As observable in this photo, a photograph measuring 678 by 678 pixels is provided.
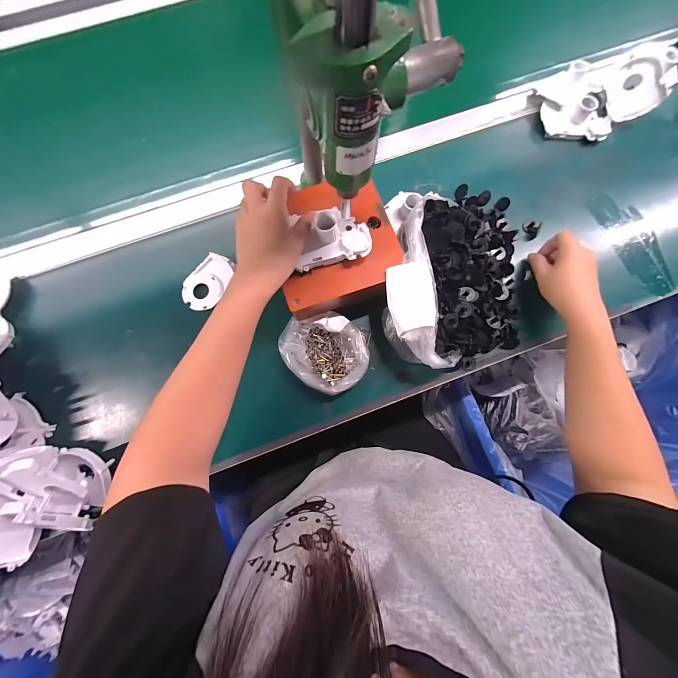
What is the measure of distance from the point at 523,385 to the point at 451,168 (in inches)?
18.48

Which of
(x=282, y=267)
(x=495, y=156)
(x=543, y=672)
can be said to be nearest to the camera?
(x=543, y=672)

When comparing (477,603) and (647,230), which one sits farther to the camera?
(647,230)

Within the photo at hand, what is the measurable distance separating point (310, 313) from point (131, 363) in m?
0.257

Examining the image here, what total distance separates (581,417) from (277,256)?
0.397m

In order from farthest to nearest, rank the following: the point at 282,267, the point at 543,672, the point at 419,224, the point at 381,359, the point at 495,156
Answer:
the point at 495,156 → the point at 381,359 → the point at 419,224 → the point at 282,267 → the point at 543,672

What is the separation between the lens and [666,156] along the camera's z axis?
0.457 meters

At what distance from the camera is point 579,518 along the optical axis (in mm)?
263

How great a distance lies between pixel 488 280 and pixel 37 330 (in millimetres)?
616

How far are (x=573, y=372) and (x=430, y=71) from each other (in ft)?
1.157

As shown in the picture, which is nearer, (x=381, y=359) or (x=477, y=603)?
(x=477, y=603)

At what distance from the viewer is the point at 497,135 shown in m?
0.458

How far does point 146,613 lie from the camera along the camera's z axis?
173 mm

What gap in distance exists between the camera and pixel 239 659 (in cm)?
16.1

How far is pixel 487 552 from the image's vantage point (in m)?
0.212

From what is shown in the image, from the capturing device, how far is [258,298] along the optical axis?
0.964ft

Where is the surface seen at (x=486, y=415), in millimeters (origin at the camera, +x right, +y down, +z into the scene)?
(331, 172, 647)

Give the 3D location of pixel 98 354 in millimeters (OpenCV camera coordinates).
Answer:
(-324, 21, 389)

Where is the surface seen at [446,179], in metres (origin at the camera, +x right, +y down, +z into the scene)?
(0.167, -0.248, 0.447)

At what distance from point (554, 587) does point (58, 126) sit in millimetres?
887

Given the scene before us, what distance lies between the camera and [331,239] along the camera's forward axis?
33.4 cm

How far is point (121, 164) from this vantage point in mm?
572

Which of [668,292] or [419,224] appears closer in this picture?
[419,224]
